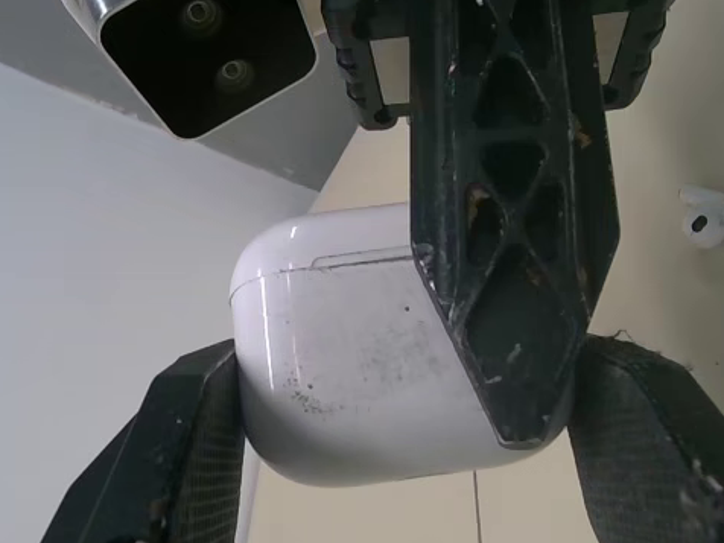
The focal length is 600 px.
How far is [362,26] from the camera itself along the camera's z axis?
102 millimetres

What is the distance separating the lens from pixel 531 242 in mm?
75

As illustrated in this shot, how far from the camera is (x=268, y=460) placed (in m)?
0.090

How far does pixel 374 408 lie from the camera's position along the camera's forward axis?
3.34 inches

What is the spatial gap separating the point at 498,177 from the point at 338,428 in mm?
41

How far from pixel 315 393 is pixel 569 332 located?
3.6cm

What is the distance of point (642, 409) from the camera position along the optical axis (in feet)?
0.234

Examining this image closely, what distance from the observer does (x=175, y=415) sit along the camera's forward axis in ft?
0.235

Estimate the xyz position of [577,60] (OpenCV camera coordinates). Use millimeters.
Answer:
(30, -30, 85)

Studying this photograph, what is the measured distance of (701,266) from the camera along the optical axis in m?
0.206

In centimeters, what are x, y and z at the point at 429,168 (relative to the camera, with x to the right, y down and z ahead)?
(0.9, -1.4, 8.0)

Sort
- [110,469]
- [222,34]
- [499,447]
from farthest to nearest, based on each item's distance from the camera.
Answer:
[222,34] → [499,447] → [110,469]

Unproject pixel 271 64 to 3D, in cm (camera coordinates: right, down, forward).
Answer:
(-2.0, -4.5, 13.3)

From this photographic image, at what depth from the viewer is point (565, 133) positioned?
7.8 centimetres

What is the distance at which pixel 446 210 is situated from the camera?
0.077m

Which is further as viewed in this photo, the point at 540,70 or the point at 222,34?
the point at 222,34

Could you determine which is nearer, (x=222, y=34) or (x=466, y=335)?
(x=466, y=335)

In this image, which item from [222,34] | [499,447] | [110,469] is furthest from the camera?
[222,34]

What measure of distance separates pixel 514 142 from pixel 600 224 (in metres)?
0.015

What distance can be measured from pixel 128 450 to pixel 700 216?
21.0 centimetres

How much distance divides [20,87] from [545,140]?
0.908 m

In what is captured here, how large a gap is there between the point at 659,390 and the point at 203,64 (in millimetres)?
105

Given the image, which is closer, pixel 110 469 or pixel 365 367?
pixel 110 469
